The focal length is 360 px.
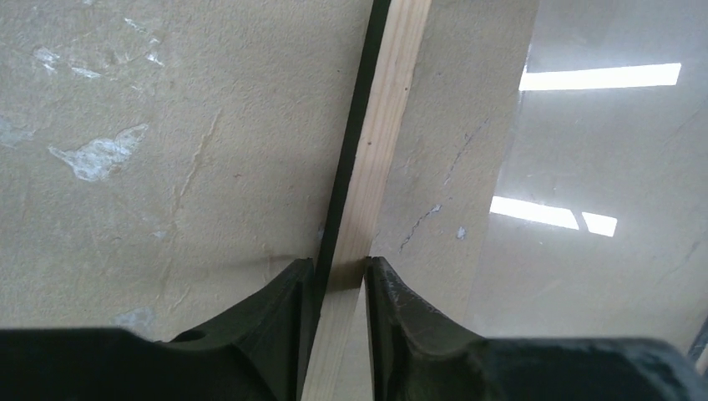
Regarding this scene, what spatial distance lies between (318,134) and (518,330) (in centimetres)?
17.0

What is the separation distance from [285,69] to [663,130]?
210 mm

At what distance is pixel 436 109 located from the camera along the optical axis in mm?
156

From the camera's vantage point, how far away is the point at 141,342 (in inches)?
1.35

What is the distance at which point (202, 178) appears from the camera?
0.137m

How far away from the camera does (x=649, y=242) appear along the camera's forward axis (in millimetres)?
227

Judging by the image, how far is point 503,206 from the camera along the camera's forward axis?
0.603 feet

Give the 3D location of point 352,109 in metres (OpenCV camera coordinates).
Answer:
(-0.003, -0.037, 0.143)

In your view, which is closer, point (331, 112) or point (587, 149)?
point (331, 112)

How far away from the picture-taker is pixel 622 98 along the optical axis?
184mm

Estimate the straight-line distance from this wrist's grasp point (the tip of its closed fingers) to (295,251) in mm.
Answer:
23

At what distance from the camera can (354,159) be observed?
0.440 ft

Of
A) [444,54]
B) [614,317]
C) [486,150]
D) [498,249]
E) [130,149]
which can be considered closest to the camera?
[130,149]

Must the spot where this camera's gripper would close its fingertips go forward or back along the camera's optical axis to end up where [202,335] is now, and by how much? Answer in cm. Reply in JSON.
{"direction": "back", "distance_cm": 7.8}

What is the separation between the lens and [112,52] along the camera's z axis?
0.117 metres

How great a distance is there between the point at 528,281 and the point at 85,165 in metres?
0.218

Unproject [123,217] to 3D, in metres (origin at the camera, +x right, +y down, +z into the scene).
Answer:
(-0.088, 0.005, 0.133)

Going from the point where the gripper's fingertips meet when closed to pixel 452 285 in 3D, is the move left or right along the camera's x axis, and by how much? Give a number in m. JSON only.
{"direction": "right", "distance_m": 0.057}

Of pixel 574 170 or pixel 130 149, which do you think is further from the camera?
pixel 574 170

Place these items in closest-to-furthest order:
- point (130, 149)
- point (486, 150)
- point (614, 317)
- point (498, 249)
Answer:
point (130, 149) < point (486, 150) < point (498, 249) < point (614, 317)

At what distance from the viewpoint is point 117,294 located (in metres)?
0.141

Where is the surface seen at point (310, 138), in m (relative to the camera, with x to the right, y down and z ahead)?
(-0.020, -0.026, 0.144)

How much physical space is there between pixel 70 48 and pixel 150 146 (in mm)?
37

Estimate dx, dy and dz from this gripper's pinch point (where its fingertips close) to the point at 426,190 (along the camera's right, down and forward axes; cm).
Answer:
(3.9, -3.1, 1.9)

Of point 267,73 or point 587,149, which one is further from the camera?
point 587,149

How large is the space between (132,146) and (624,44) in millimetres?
224

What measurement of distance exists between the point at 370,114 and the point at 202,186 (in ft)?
0.229
